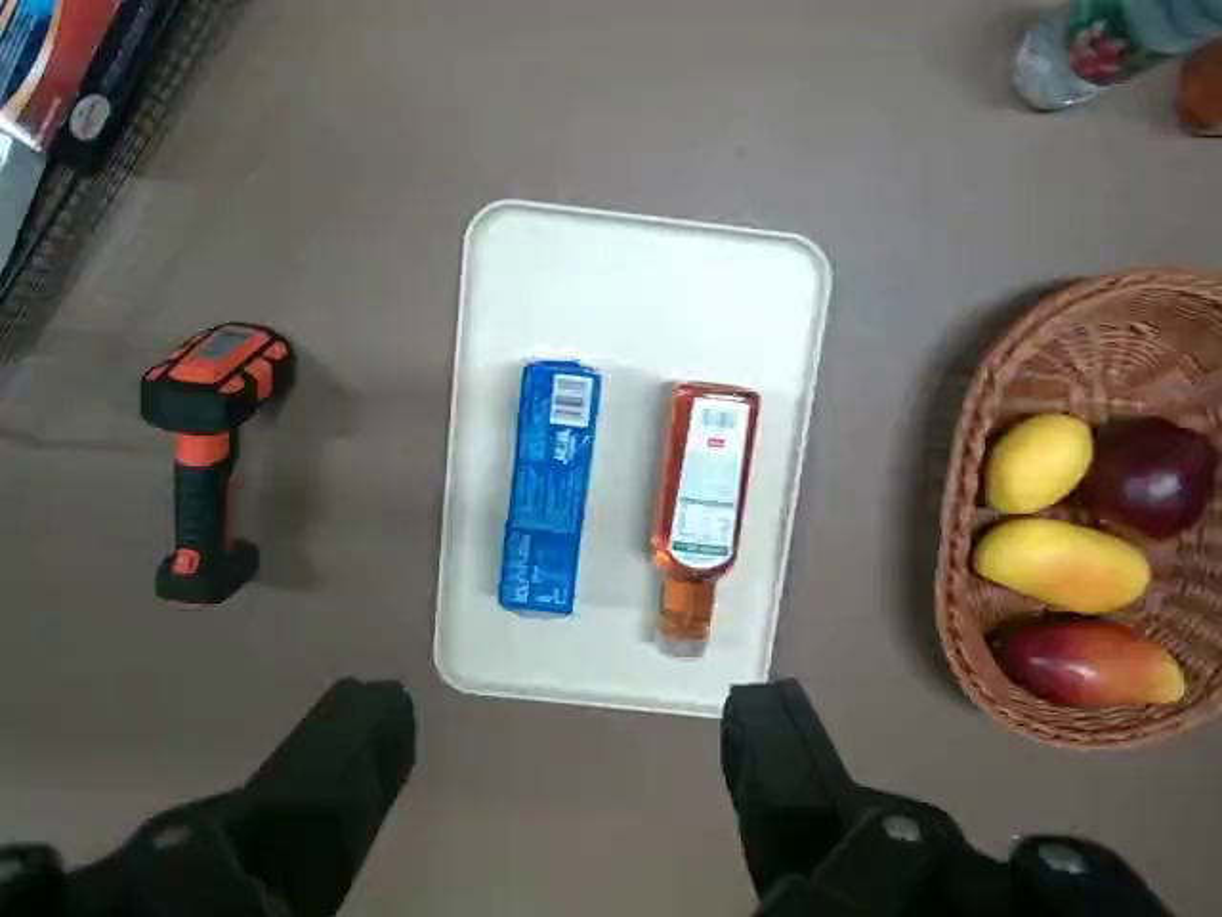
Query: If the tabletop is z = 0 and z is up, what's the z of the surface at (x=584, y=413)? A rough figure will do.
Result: Roughly 6 cm.
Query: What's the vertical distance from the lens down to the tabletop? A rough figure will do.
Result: Roughly 56 cm.
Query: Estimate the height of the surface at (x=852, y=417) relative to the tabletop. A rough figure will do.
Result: Roughly 0 cm.
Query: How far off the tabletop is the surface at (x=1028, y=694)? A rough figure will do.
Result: Roughly 4 cm.
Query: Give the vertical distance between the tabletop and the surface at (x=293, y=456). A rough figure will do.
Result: Roughly 0 cm.
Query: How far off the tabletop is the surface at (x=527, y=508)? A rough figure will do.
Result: Roughly 6 cm.
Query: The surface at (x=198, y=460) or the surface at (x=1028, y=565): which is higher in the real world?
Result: The surface at (x=198, y=460).
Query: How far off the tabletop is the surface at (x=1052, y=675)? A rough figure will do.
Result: Roughly 5 cm.
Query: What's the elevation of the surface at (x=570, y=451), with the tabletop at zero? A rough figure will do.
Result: Roughly 6 cm.
